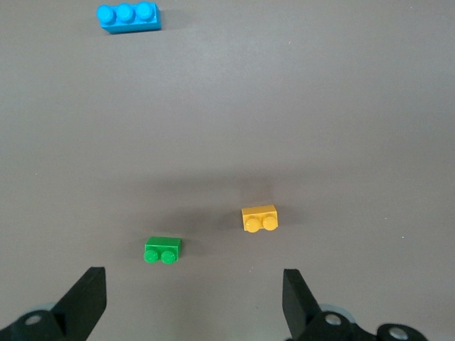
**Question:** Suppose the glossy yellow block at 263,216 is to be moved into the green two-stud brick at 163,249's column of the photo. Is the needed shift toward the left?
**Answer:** yes

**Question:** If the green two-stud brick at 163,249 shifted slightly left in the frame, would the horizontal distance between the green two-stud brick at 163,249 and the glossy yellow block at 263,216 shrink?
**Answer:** no

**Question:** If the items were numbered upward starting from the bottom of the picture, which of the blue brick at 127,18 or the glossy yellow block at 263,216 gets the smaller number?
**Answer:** the glossy yellow block

